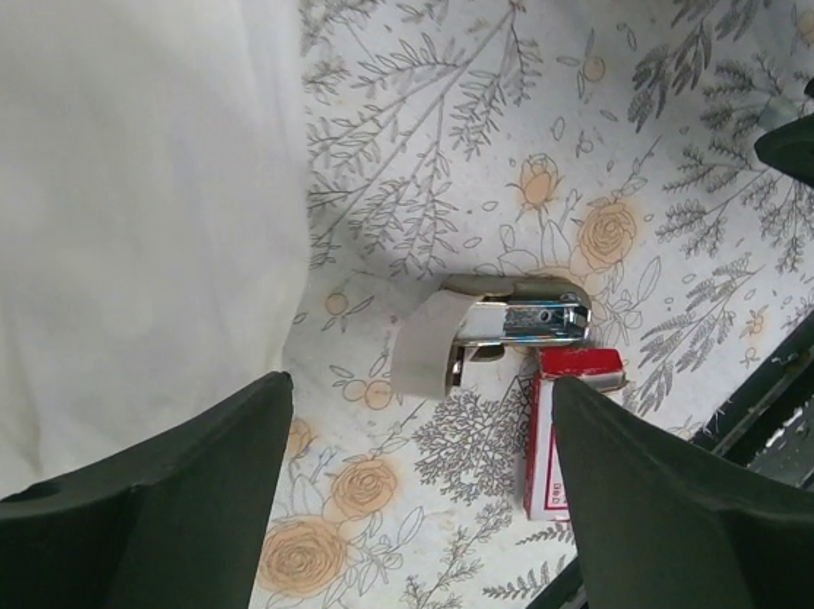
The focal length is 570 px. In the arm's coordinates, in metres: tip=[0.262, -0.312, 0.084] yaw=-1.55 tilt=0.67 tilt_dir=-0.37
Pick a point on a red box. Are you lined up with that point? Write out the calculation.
Red box: at (599, 368)
Going straight down, the gripper lands at: (405, 365)
Gap right in the picture ≈ 0.092 m
Gap up in the picture ≈ -0.027 m
Picture right, in the arm's axes = (cos(yaw), sin(yaw)) = (cos(-1.55), sin(-1.55)) = (0.021, -1.000)
Picture up, in the arm's axes = (-sin(yaw), cos(yaw)) = (1.000, 0.021)
Move = gap right × picture right + gap up × picture up = 0.092 × (0.021, -1.000) + (-0.027) × (1.000, 0.021) = (-0.025, -0.093) m
New position = tip + move = (0.262, -0.312) + (-0.025, -0.093) = (0.237, -0.405) m
Distance to move = √((-0.025)² + (-0.093)²) = 0.096 m
Lined up (within 0.02 m)? 0.096 ≥ 0.02, so no
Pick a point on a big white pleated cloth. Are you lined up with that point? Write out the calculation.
Big white pleated cloth: at (135, 154)
Going straight down, the gripper lands at: (405, 365)
Gap right in the picture ≈ -0.069 m
Gap up in the picture ≈ 0.058 m
Picture right, in the arm's axes = (cos(yaw), sin(yaw)) = (cos(-1.55), sin(-1.55)) = (0.021, -1.000)
Picture up, in the arm's axes = (-sin(yaw), cos(yaw)) = (1.000, 0.021)
Move = gap right × picture right + gap up × picture up = -0.069 × (0.021, -1.000) + 0.058 × (1.000, 0.021) = (0.057, 0.070) m
New position = tip + move = (0.262, -0.312) + (0.057, 0.070) = (0.319, -0.242) m
Distance to move = √(0.057² + 0.070²) = 0.090 m
Lined up (within 0.02 m)? 0.090 ≥ 0.02, so no
